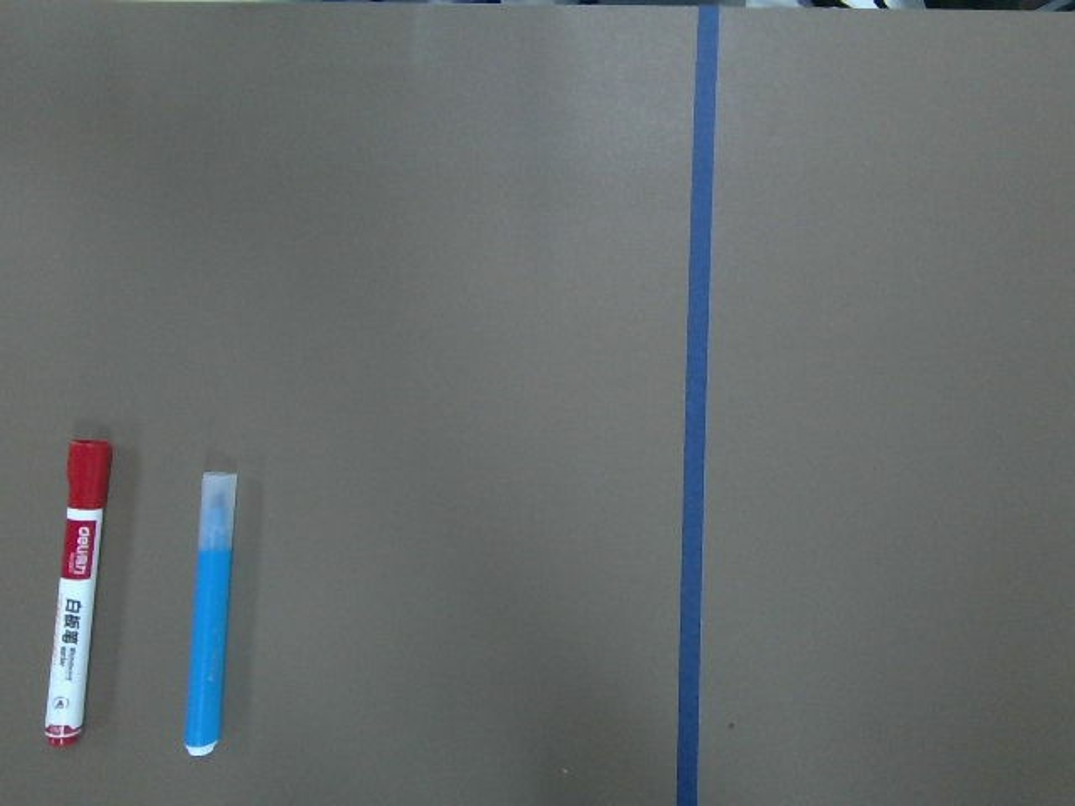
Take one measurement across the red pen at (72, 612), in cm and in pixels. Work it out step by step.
Actual span ≈ 14.4 cm
Edges: (58, 746), (91, 441)
Span in the image = √((91 − 58)² + (746 − 441)²) = 307 px
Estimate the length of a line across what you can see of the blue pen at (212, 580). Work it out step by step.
Actual span ≈ 13.3 cm
Edges: (201, 755), (219, 472)
Span in the image = √((219 − 201)² + (755 − 472)²) = 284 px
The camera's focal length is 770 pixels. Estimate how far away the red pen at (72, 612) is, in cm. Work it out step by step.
Depth = focal length × actual span ÷ span in the image = 770 × 14.4 ÷ 307 = 36.1 cm
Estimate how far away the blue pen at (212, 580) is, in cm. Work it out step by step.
Depth = focal length × actual span ÷ span in the image = 770 × 13.3 ÷ 284 = 36.1 cm
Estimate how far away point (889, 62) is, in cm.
36.9
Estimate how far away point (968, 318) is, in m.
0.373
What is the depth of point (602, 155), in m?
0.369
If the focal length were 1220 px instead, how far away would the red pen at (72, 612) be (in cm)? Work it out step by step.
Depth = focal length × actual span ÷ span in the image = 1220 × 14.4 ÷ 307 = 57.2 cm
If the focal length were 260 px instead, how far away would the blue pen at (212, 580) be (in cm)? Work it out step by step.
Depth = focal length × actual span ÷ span in the image = 260 × 13.3 ÷ 284 = 12.2 cm
